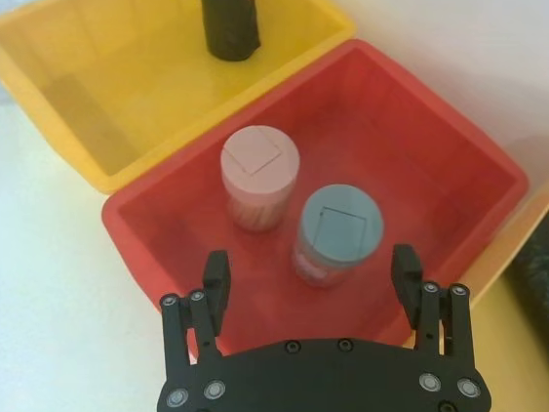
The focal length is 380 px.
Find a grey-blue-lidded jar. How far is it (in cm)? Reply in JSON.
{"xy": [342, 226], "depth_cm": 22.9}
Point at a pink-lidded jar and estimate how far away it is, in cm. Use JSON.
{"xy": [259, 158], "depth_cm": 24.2}
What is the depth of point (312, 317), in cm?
28.6
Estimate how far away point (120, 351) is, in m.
0.266
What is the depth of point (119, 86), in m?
0.349
